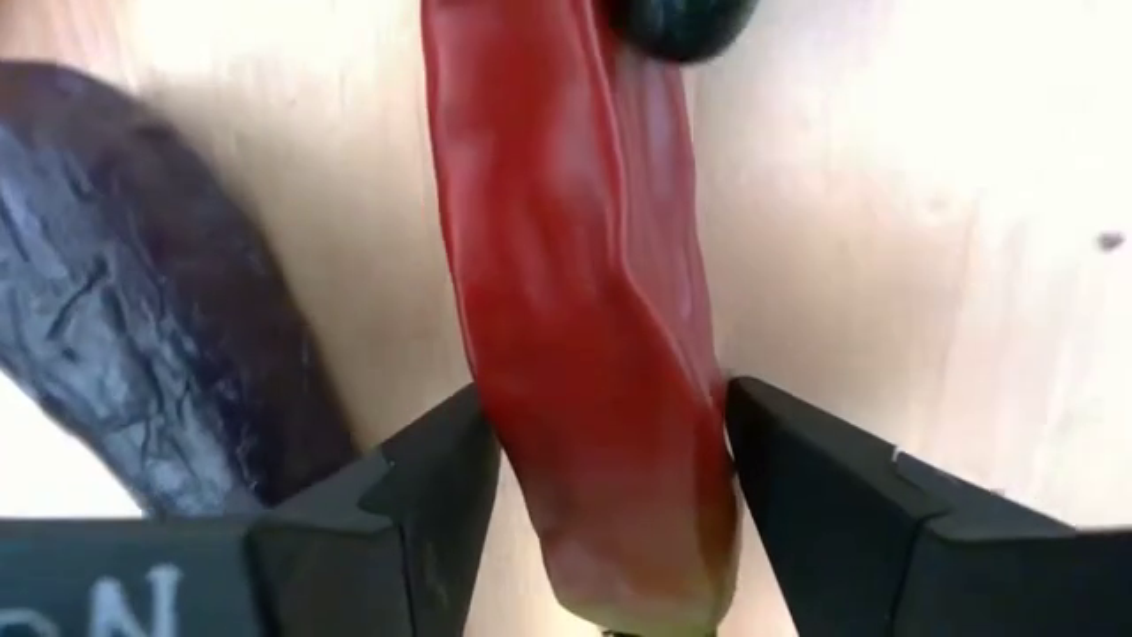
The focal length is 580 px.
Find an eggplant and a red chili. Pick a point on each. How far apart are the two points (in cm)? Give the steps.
Eggplant: pixel (160, 351), depth ≈ 9.1 cm
Red chili: pixel (556, 112), depth ≈ 7.3 cm
Gap across the image ≈ 7.1 cm
Depth gap = 9.1 - 7.3 = 1.8 cm
Distance = sqrt(gap across the image^2 + depth gap^2) = sqrt(7.1^2 + 1.8^2) = 7.3 cm
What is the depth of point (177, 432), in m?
0.09
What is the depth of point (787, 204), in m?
0.10
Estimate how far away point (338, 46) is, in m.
0.10
